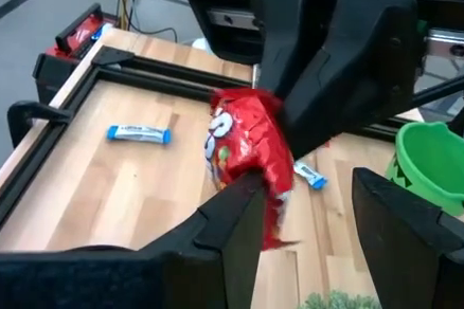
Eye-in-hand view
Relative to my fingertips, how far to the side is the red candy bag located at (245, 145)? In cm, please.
2.0 centimetres left
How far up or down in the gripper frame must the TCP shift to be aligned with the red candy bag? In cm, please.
1.4 centimetres up
